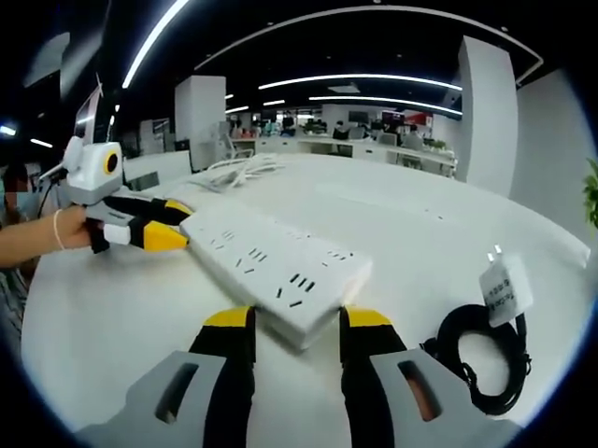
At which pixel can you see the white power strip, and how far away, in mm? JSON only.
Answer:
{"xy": [276, 266], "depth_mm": 141}

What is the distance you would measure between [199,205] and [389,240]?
31.8cm

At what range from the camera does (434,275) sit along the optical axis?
0.161 meters

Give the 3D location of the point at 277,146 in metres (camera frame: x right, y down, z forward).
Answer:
(-0.267, -1.100, 2.637)

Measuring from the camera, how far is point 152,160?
1.566 metres

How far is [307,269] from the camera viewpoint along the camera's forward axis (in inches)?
5.31

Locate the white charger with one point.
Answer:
(503, 287)

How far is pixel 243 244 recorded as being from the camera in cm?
16.7

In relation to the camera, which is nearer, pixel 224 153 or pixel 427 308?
pixel 427 308

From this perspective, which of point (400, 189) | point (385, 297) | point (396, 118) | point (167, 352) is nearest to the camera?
point (167, 352)

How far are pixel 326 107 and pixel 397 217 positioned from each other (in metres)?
5.441

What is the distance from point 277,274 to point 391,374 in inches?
3.93

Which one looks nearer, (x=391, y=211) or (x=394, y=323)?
(x=394, y=323)

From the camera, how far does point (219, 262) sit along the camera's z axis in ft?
0.497

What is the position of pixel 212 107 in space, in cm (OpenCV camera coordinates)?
(-195.1, -269.3, 370.8)

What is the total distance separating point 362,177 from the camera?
52.1cm

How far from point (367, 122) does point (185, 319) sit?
5349 millimetres

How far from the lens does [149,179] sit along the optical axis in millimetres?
1534

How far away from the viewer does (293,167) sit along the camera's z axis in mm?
630
